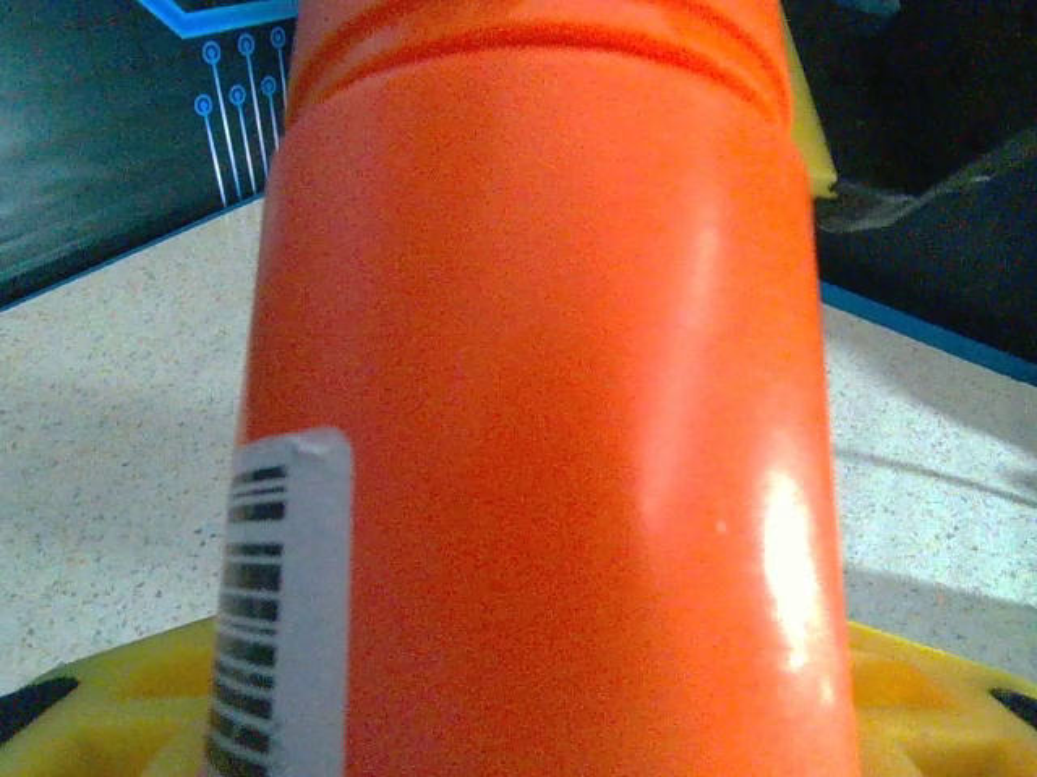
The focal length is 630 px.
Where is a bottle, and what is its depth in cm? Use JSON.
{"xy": [553, 407], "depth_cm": 4.7}
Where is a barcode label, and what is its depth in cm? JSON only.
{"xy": [276, 614], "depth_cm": 5.0}
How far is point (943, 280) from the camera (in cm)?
59.0
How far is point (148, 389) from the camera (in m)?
0.414
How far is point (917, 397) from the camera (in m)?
0.513
